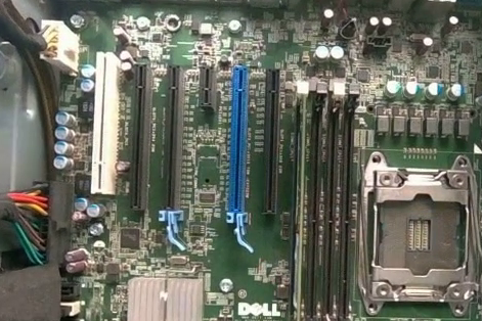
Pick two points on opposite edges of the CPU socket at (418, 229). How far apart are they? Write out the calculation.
Actual size ≈ 8.4 cm
Edges: (417, 302), (420, 169)
Size in the image = sqrt((420 - 417)^2 + (302 - 169)^2) = 133 px
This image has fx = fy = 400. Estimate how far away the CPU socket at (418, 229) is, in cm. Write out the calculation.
Distance = focal length * actual size / size in the image = 400 * 8.4 / 133 = 25.3 cm
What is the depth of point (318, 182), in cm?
25.6
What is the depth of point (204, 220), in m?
0.256
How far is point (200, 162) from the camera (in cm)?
25.7
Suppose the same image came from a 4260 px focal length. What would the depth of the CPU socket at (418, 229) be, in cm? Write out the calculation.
Distance = focal length * actual size / size in the image = 4260 * 8.4 / 133 = 269.1 cm
